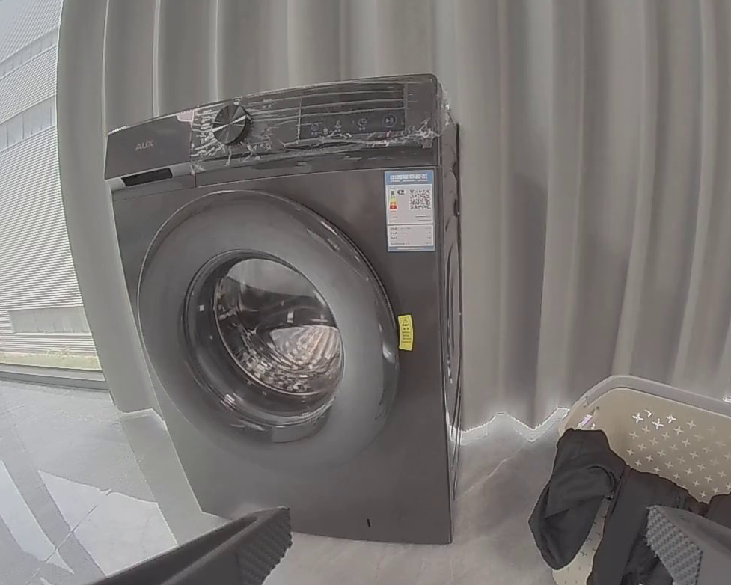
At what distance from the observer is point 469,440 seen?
3.383 feet

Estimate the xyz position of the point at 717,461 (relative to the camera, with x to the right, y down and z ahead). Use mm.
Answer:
(587, 294, 452)

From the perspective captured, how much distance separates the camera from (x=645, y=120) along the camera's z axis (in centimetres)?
72.8

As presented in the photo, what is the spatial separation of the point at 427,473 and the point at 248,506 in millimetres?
423

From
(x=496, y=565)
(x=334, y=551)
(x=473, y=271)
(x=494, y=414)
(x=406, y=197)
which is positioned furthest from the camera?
(x=494, y=414)

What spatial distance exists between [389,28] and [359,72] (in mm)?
135

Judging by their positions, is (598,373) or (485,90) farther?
(598,373)

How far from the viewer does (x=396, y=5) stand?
0.845m

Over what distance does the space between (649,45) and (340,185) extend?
0.830m

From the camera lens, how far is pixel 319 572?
26.67 inches

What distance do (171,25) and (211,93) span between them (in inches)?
9.83

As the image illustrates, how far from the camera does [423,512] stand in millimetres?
662

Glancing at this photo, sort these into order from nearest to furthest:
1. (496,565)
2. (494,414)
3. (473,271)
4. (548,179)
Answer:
(496,565) < (548,179) < (473,271) < (494,414)

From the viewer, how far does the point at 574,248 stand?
928 mm

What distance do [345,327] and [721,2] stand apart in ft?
4.015

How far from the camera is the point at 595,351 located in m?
0.946

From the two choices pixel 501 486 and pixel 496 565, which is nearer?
pixel 496 565

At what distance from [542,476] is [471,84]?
3.173ft

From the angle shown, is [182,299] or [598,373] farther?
[598,373]

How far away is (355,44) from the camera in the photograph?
3.076ft

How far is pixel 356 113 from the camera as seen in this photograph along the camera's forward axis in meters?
0.507

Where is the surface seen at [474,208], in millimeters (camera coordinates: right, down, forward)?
(254, -204, 895)

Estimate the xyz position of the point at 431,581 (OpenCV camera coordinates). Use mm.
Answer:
(96, 542, 615)
